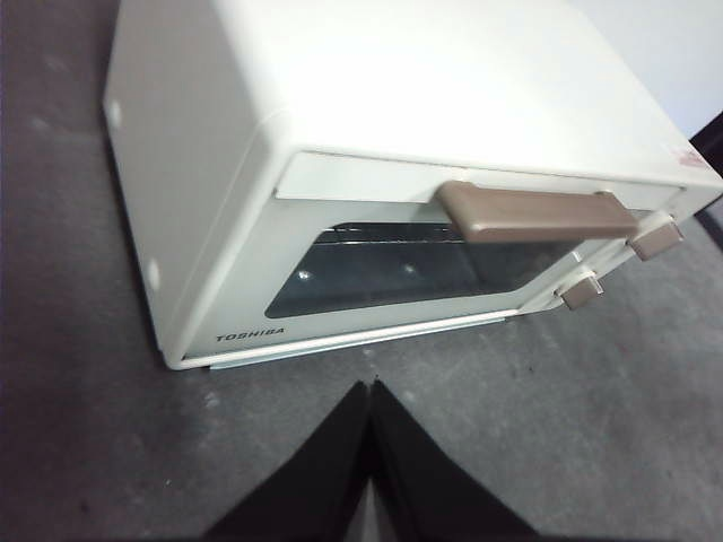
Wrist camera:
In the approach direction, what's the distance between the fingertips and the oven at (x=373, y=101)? 9.8 centimeters
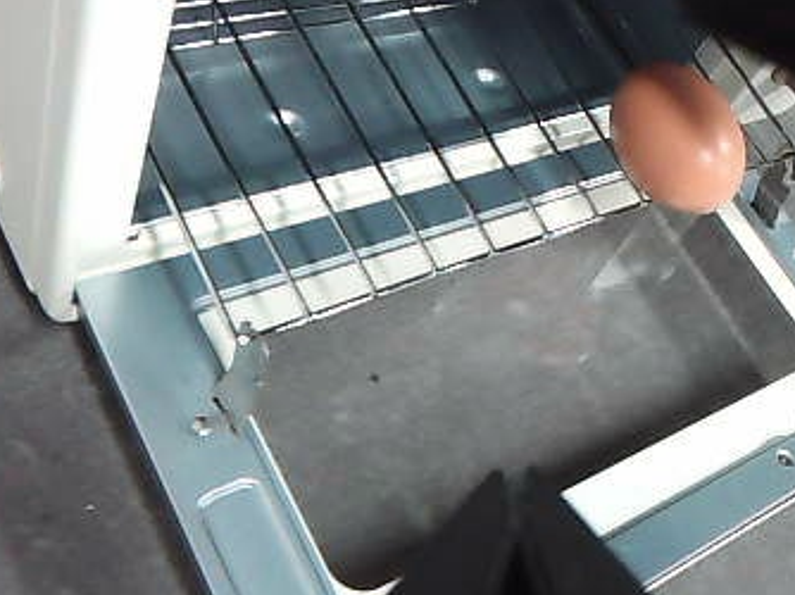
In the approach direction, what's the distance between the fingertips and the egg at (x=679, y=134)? 26.9 centimeters
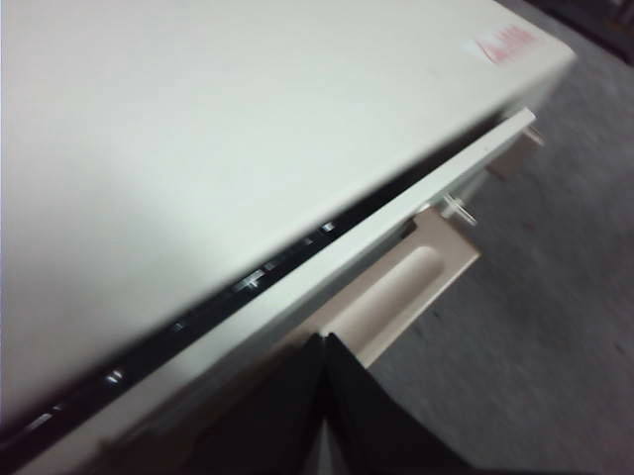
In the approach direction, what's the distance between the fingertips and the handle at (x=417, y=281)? 2.1 centimeters
